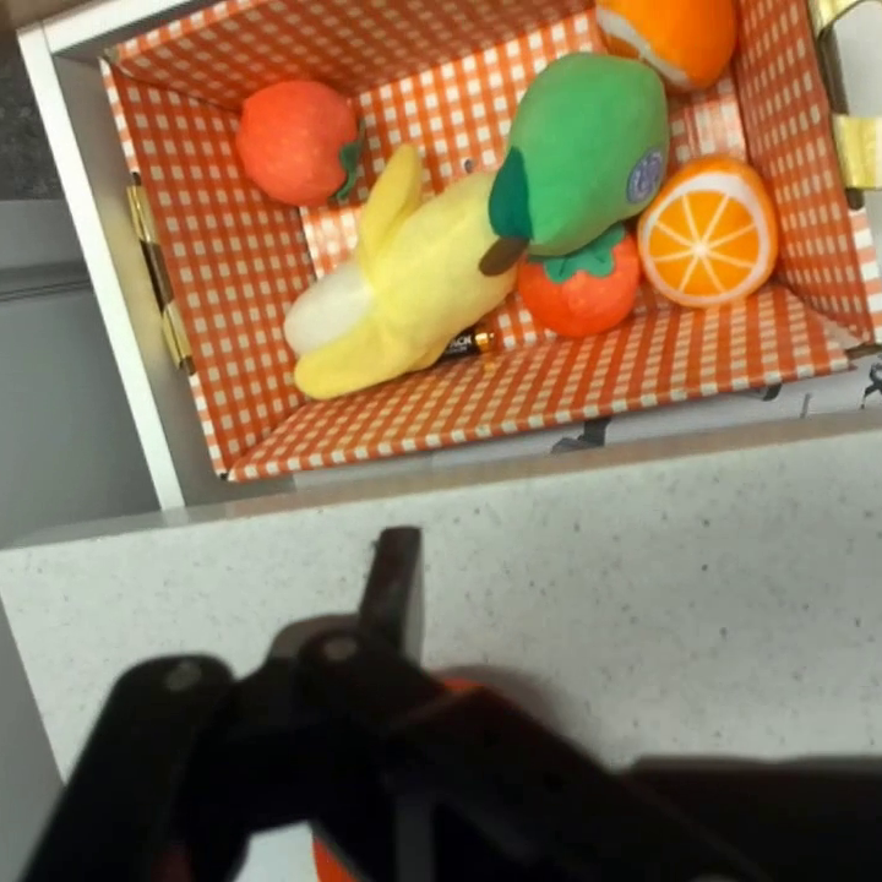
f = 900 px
### The green fruit at pixel <587, 148> would linger in the frame longest under a pan in which direction, right or left? Format: JSON
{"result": "right"}

### Suppose the banana got nudged directly toward the green fruit at pixel <587, 148>. Would it move to the right or left in the image? Format: JSON
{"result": "right"}

